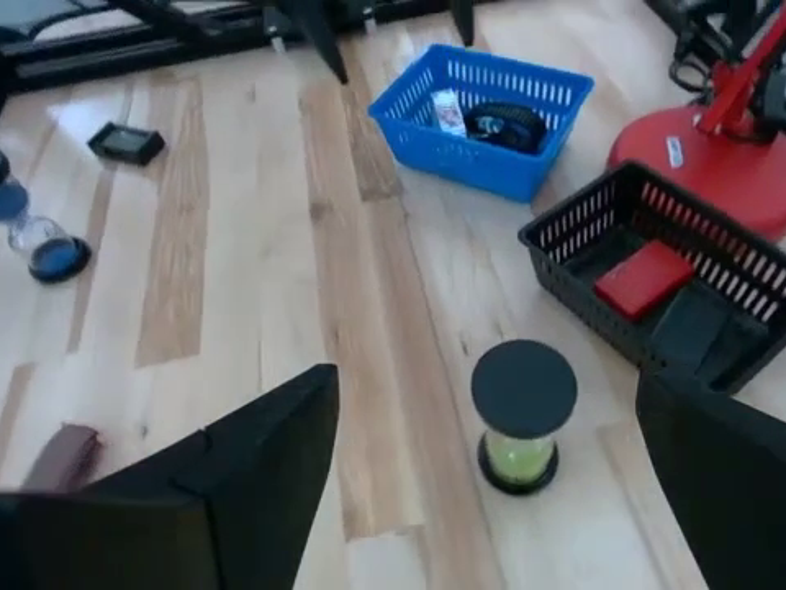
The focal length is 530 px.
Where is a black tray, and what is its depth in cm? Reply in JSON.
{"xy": [629, 210], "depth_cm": 39.3}
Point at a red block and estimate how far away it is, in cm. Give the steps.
Location: (644, 279)
Opposite edges: (629, 260), (659, 301)
Size in the image = √((659 - 629)² + (301 - 260)²) = 51 px
Physical size ≈ 3.5 cm
Depth = focal length × physical size / size in the image = 530 × 3.5 / 51 = 36.4 cm
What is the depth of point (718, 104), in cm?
37.1
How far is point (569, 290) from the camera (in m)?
0.34
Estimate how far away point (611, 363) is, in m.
0.34
